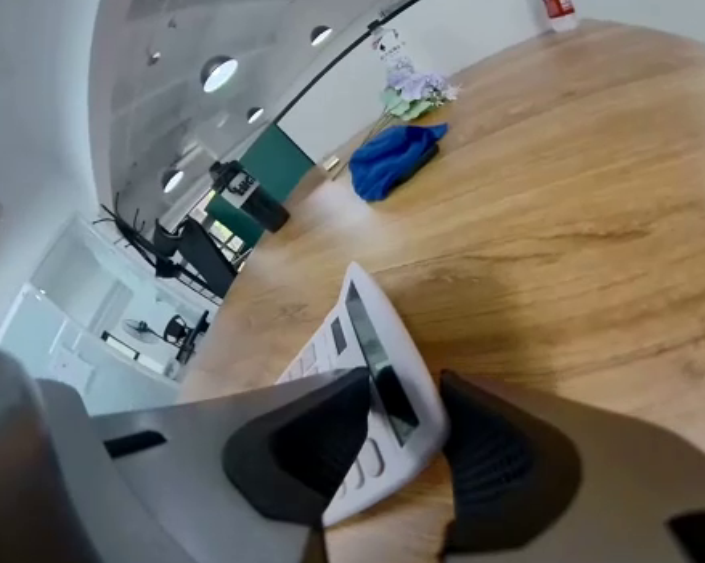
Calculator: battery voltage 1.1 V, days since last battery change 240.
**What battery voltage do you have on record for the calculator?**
The calculator's battery voltage is recorded as 1.1 V.

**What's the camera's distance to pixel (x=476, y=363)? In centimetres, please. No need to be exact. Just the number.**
11

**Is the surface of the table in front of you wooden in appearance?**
Yes, it has wood grain.

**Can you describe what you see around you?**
A white calculator is between the dark-tipped jaws of my gripper, above a wooden table. Further along the table are a bunched-up blue cloth, some pale purple flowers and a black cylindrical container. Beyond it is a room with round ceiling lights, a green panel and a fan.

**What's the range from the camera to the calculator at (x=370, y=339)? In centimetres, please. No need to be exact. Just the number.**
12

